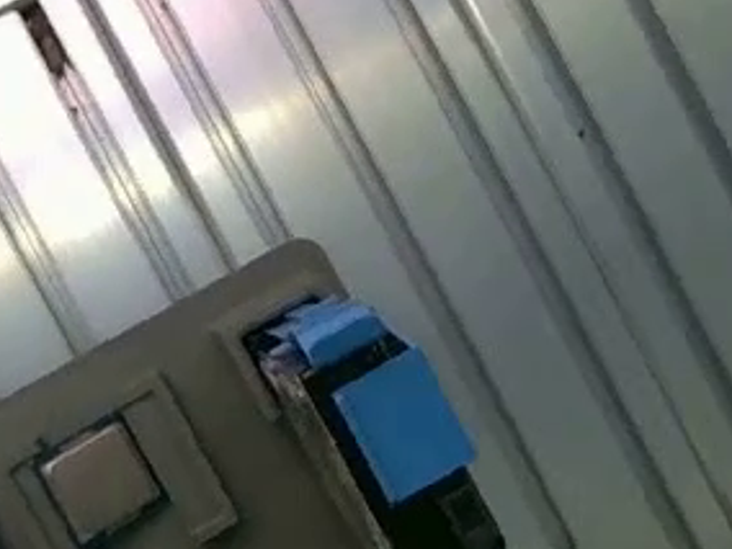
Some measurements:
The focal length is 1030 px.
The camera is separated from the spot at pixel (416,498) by 21.5 centimetres.
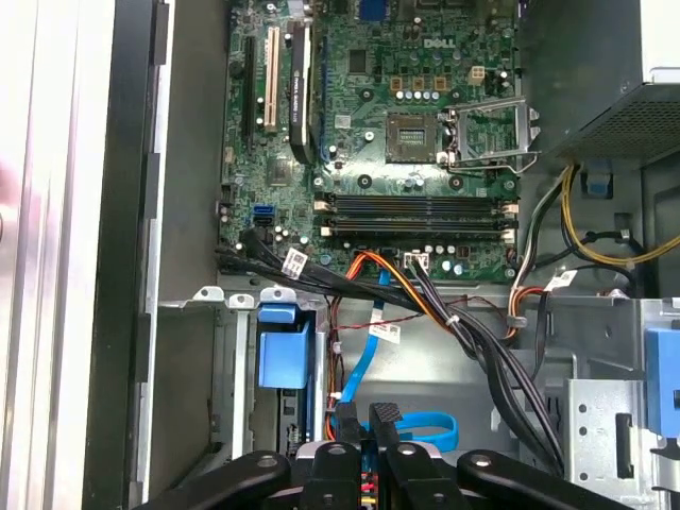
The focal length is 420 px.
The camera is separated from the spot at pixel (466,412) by 34.9 centimetres.
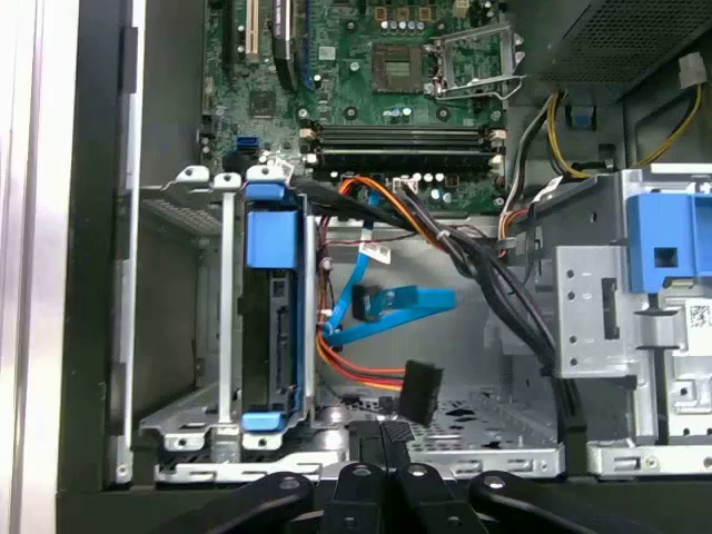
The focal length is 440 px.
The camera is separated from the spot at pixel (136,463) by 18.4 centimetres.
